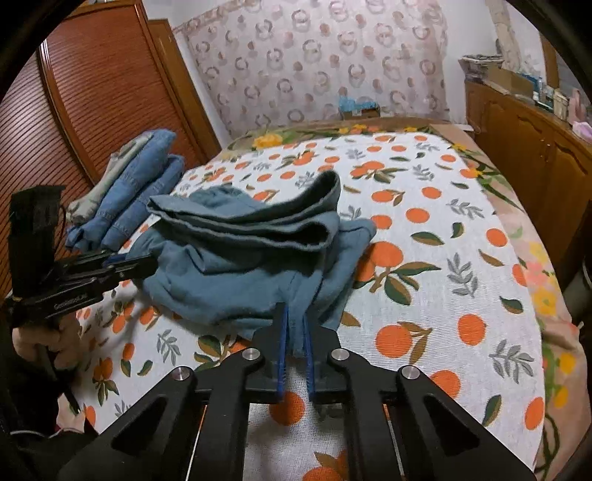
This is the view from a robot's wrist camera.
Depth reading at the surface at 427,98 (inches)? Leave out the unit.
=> 51.9
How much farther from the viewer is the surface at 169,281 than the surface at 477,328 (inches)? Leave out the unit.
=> 2.3
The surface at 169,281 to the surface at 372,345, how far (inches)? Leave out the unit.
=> 6.4
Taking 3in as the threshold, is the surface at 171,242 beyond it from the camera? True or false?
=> true
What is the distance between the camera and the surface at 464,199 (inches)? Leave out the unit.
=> 7.5
